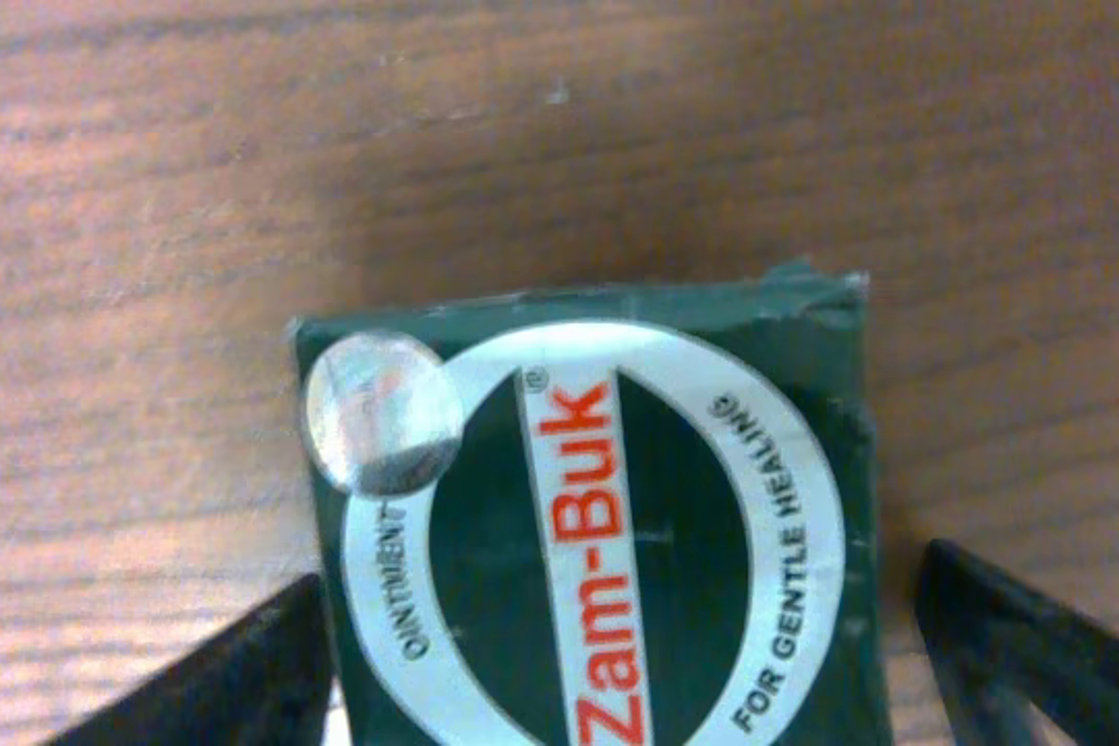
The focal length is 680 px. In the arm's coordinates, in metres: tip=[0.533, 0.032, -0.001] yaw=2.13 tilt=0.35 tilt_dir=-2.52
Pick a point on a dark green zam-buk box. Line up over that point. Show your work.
Dark green zam-buk box: pixel (608, 591)
Where the gripper would land: (603, 616)
Error right in the image ≈ 0.001 m
Error up in the image ≈ 0.013 m
Image right, in the arm's axes = (cos(yaw), sin(yaw)) = (cos(2.13), sin(2.13)) = (-0.531, 0.848)
Image up, in the arm's axes = (-sin(yaw), cos(yaw)) = (-0.848, -0.531)
Move = error right × image right + error up × image up = 0.001 × (-0.531, 0.848) + 0.013 × (-0.848, -0.531) = (-0.012, -0.006) m
New position = tip + move = (0.533, 0.032) + (-0.012, -0.006) = (0.521, 0.026) m
Distance to move = √((-0.012)² + (-0.006)²) = 0.013 m
Already lined up (within 0.02 m)? 0.013 < 0.02, so yes
